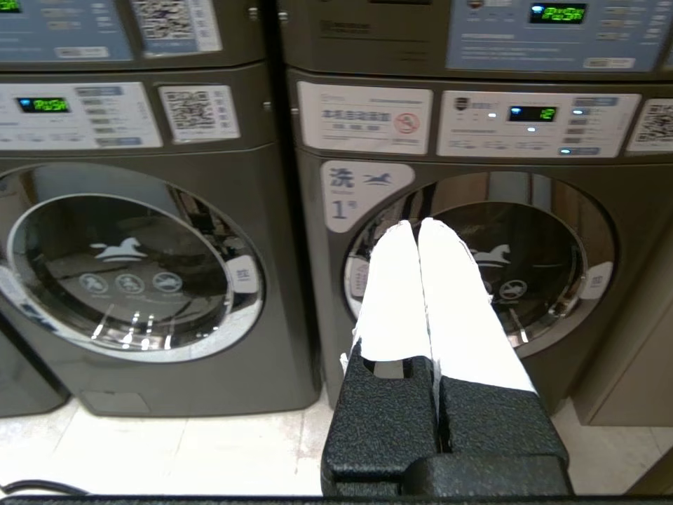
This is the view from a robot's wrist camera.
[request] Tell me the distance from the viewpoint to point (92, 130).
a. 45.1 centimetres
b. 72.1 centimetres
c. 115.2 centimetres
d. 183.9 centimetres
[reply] b
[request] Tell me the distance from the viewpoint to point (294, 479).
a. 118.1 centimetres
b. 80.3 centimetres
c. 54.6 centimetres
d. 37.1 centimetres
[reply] a
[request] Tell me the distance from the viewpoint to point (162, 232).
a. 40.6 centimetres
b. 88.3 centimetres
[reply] b
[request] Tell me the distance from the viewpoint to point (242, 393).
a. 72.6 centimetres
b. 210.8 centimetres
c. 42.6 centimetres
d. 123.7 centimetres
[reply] d
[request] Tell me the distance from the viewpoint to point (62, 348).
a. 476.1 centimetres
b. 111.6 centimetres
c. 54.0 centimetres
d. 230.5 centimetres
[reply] b
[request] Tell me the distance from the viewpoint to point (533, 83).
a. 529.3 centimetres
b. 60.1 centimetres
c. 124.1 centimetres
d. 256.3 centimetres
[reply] b
